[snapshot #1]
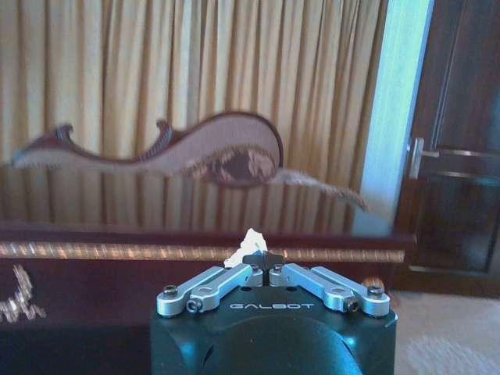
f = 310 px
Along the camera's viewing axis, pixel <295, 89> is 2.62m out.
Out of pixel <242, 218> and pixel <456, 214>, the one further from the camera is pixel <456, 214>.
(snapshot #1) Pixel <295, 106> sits 2.65m from the camera.
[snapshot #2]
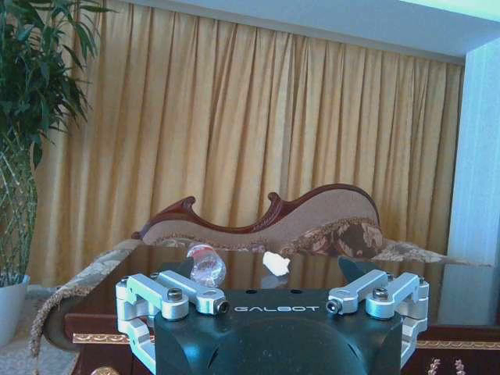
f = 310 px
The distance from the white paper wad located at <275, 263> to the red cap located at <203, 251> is 0.19m.
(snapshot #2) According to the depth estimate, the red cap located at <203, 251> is 0.59m from the camera.
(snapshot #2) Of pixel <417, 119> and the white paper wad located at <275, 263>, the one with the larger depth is pixel <417, 119>.
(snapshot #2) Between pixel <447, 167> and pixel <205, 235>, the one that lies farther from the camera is pixel <447, 167>.
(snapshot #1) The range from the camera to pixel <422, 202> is 1.93m.
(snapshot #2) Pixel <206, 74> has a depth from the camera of 2.54m.
